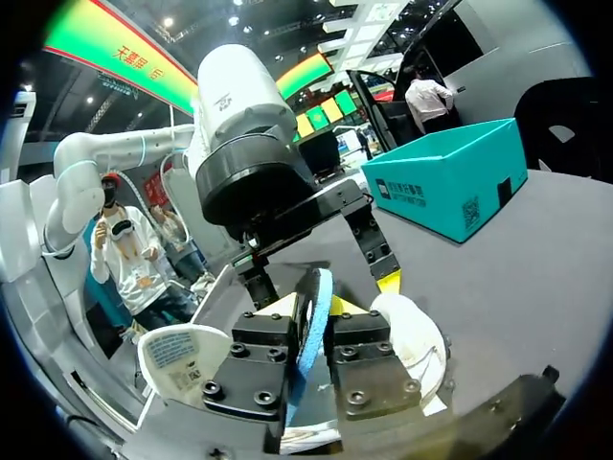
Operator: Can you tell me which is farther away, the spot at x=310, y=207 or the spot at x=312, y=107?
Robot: The spot at x=312, y=107
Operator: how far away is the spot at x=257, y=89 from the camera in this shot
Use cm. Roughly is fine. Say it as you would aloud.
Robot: Sixteen centimetres
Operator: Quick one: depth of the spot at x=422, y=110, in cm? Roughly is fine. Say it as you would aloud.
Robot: One hundred seventy centimetres
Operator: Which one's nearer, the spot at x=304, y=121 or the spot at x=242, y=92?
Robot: The spot at x=242, y=92
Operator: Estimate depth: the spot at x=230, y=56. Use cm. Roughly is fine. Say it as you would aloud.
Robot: Eighteen centimetres
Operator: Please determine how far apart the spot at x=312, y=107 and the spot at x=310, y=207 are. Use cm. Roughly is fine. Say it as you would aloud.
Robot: Seven hundred fifty-four centimetres
